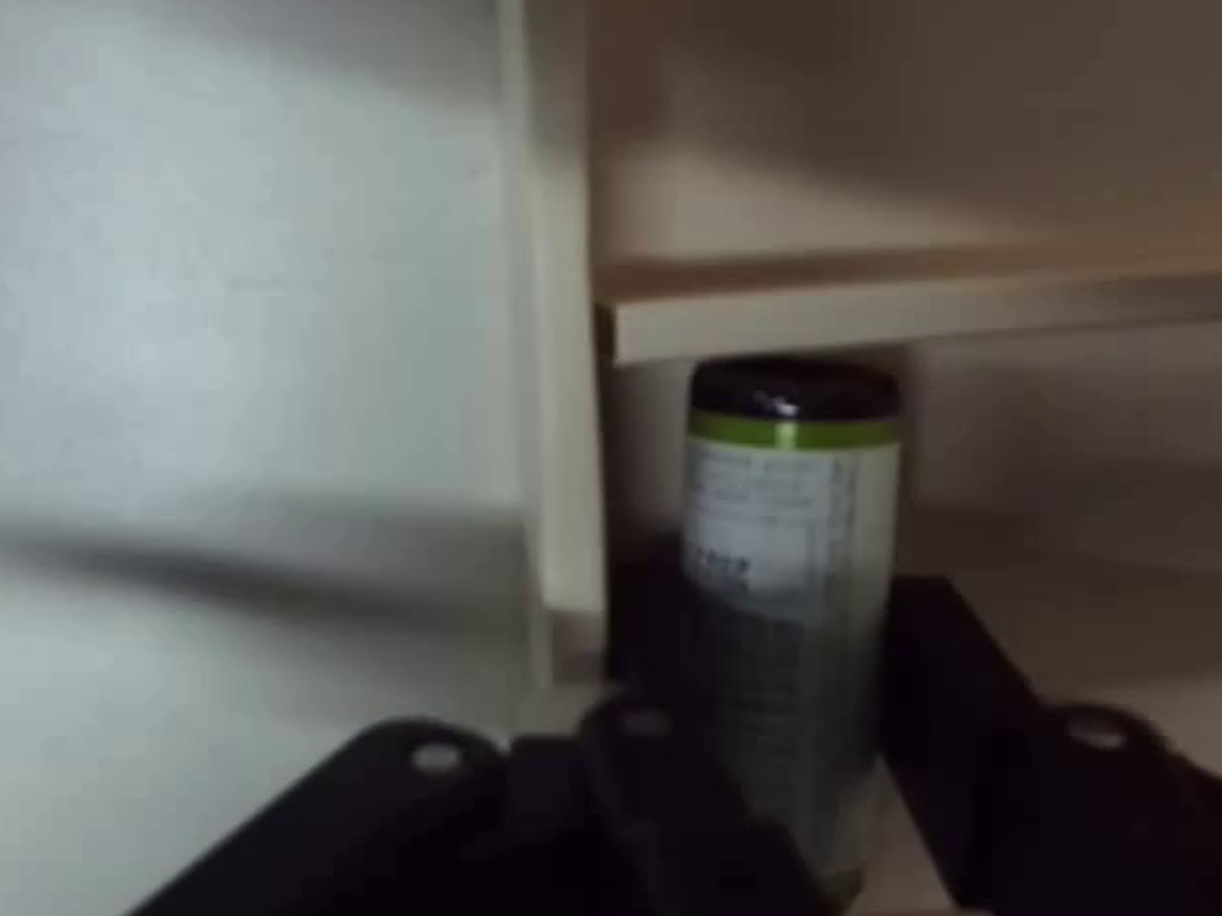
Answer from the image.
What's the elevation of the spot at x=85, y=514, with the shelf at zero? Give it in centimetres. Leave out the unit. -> 0.0
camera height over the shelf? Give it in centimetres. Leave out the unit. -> 16.9
